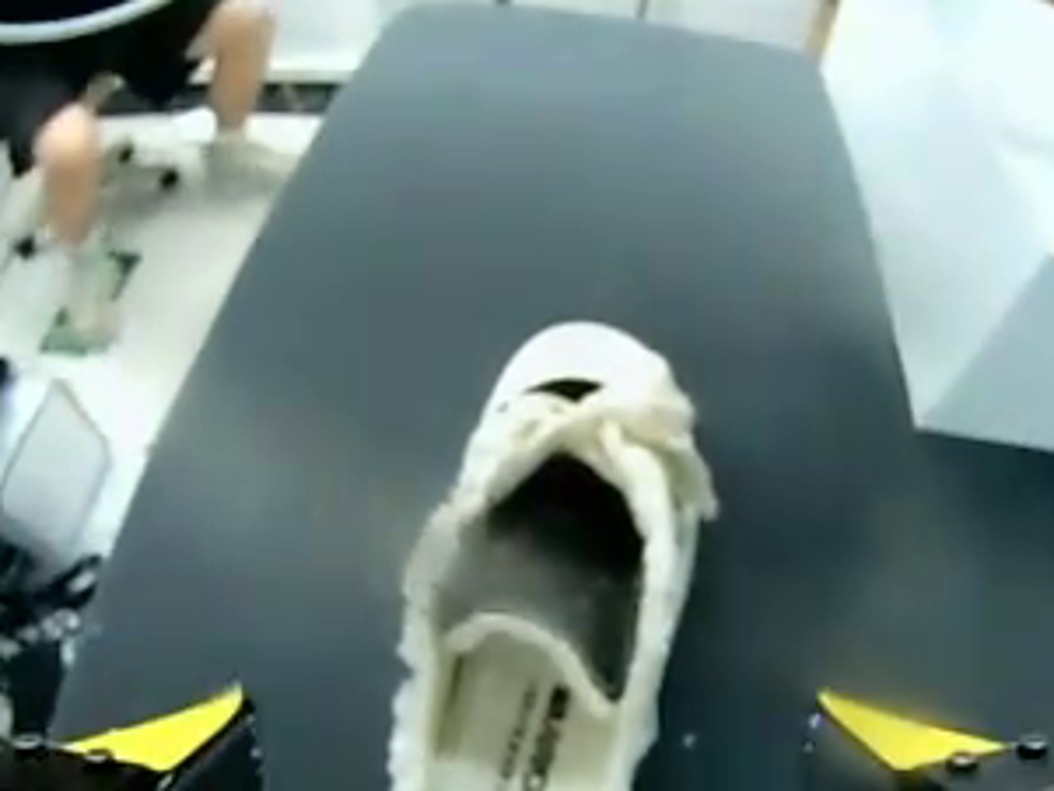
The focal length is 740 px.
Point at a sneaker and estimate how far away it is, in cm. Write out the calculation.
Location: (541, 638)
Endpoints: (404, 605), (662, 673)
Size in pixels = √((662 - 404)² + (673 - 605)²) = 267 px
Physical size ≈ 8.2 cm
Distance from the camera = focal length · physical size / size in pixels = 740 · 8.2 / 267 = 22.7 cm
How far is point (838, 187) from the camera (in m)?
0.472
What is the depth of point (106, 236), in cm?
145.6
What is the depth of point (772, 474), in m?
0.350
